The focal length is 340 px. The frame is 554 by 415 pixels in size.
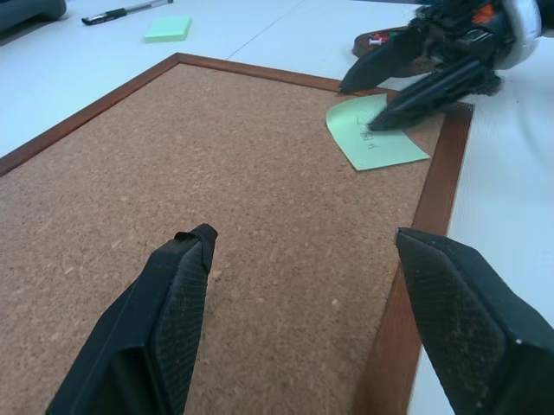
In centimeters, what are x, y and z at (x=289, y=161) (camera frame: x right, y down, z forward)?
(0.7, -3.2, 22.5)

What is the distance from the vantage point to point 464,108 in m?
0.256

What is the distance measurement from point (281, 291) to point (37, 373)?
10.6 cm

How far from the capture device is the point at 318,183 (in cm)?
20.9

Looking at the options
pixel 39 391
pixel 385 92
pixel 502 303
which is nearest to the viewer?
pixel 502 303

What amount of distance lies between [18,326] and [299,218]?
0.467 feet

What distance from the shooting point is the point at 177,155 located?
0.236 m

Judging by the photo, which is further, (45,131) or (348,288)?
(45,131)

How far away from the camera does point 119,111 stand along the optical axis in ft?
0.933

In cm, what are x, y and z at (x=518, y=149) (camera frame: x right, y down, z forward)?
(17.1, -4.3, 24.0)

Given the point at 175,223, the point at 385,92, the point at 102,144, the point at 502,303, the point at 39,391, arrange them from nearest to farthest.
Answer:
the point at 502,303 → the point at 39,391 → the point at 175,223 → the point at 102,144 → the point at 385,92

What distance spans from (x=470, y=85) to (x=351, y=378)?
7.71 inches

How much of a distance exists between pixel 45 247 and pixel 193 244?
141 mm

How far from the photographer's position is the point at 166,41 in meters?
0.420

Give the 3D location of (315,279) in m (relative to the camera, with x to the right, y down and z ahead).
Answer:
(0.018, 0.034, 0.162)

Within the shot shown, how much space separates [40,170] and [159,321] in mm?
227

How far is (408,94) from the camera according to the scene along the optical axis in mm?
228

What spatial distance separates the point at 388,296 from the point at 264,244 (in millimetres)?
65

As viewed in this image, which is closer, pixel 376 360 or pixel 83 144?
pixel 376 360

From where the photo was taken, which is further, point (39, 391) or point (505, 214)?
point (505, 214)

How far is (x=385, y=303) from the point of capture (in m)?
0.152

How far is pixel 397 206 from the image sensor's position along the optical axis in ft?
0.631

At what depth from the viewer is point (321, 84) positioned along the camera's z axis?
0.294m
